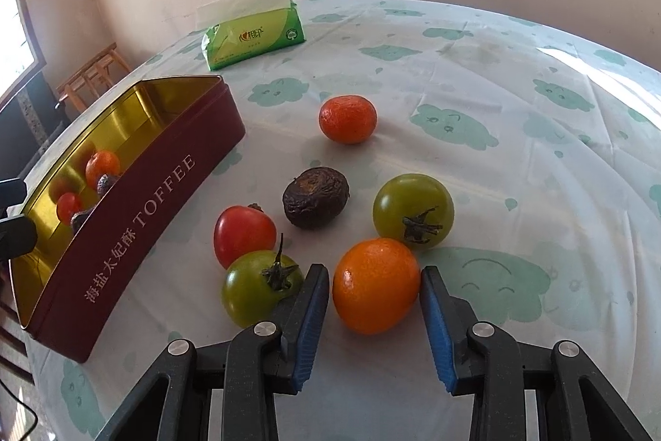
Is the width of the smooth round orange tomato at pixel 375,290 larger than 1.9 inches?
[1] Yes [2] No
[2] No
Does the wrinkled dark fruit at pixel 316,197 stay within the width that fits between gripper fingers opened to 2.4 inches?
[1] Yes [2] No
[1] Yes
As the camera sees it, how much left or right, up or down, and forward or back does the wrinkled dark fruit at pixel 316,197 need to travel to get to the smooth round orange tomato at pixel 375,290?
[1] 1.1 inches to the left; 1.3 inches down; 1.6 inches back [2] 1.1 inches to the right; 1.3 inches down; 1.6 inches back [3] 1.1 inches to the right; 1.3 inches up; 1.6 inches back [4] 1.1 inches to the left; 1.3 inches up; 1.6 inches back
[2] 1.1 inches to the right; 1.3 inches down; 1.6 inches back
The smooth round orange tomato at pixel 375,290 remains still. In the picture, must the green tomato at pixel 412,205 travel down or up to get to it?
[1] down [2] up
[1] down
